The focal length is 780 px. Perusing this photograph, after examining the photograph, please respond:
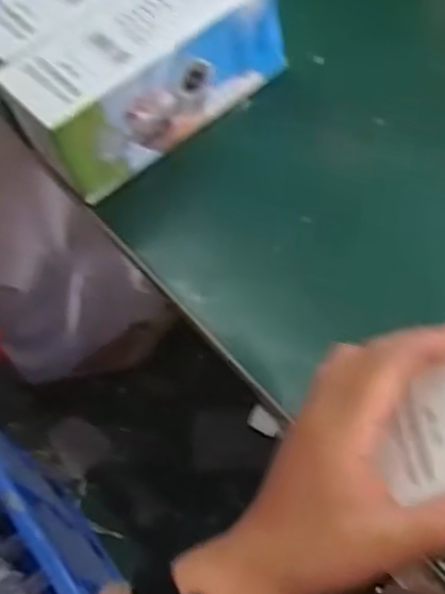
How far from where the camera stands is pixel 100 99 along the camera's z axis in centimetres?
51.4

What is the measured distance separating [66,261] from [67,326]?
0.127 metres

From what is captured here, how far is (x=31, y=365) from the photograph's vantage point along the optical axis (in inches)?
46.80

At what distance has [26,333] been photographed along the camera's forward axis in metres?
1.148

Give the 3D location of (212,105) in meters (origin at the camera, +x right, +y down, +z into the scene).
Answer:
(-0.004, -0.134, 0.579)

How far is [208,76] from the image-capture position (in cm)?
56.1

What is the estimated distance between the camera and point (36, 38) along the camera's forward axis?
1.797 feet

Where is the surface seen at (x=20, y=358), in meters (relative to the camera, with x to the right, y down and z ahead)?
(-0.286, 0.094, 1.174)

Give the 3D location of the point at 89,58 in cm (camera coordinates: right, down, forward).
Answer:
(-8.0, -14.9, 53.1)

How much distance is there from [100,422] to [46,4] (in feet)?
2.737

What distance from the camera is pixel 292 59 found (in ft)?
1.978

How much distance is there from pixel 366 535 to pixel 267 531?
4.4 centimetres

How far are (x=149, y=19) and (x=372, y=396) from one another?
32.5 cm

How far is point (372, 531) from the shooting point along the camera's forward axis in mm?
320

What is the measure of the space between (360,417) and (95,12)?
1.165 feet

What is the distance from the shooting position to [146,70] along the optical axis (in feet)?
1.725

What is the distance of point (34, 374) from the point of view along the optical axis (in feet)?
3.975
